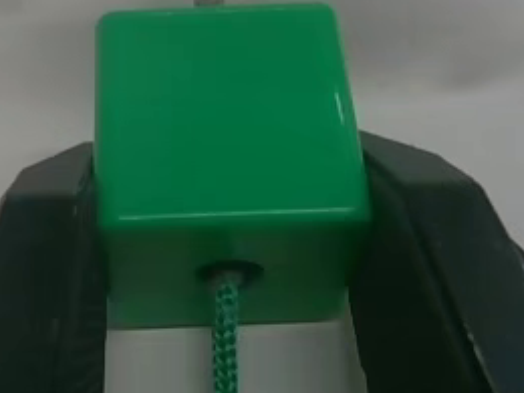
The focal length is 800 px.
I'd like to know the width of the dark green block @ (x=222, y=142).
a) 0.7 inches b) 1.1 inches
b

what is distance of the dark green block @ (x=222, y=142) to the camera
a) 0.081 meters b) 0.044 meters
a

